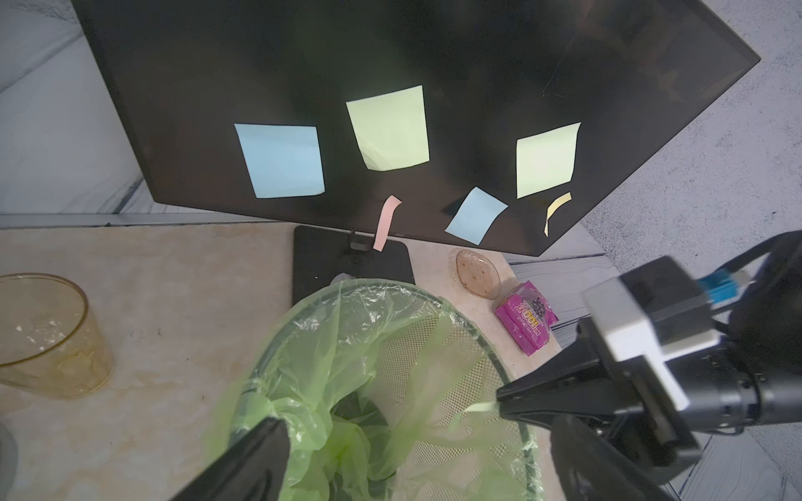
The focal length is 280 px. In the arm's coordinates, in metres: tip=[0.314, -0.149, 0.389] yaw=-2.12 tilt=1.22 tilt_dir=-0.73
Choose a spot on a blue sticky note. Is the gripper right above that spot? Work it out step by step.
Blue sticky note: pixel (280, 148)
Where the gripper would land: (307, 471)
Offset right in the picture ≈ -0.098 m
Offset up in the picture ≈ 0.244 m
Picture right, in the arm's axes = (cos(yaw), sin(yaw)) = (cos(-2.12), sin(-2.12)) = (-0.522, -0.853)
Picture up, in the arm's axes = (-sin(yaw), cos(yaw)) = (0.853, -0.522)
Move = offset right × picture right + offset up × picture up = -0.098 × (-0.522, -0.853) + 0.244 × (0.853, -0.522) = (0.259, -0.044) m
New position = tip + move = (0.314, -0.149) + (0.259, -0.044) = (0.573, -0.193) m
Length of the move = √(0.259² + (-0.044)²) = 0.263 m
Lined up (within 0.02 m)? 0.263 ≥ 0.02, so no
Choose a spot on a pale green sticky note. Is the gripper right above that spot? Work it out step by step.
Pale green sticky note: pixel (388, 117)
Where the gripper would land: (307, 471)
Offset right in the picture ≈ -0.007 m (as if seen from straight overhead; perspective puts the point's pixel right of the landing spot)
Offset up in the picture ≈ 0.259 m
Picture right, in the arm's axes = (cos(yaw), sin(yaw)) = (cos(-2.12), sin(-2.12)) = (-0.522, -0.853)
Picture up, in the arm's axes = (-sin(yaw), cos(yaw)) = (0.853, -0.522)
Move = offset right × picture right + offset up × picture up = -0.007 × (-0.522, -0.853) + 0.259 × (0.853, -0.522) = (0.225, -0.129) m
New position = tip + move = (0.314, -0.149) + (0.225, -0.129) = (0.539, -0.278) m
Length of the move = √(0.225² + (-0.129)²) = 0.259 m
Lined up (within 0.02 m)? 0.259 ≥ 0.02, so no
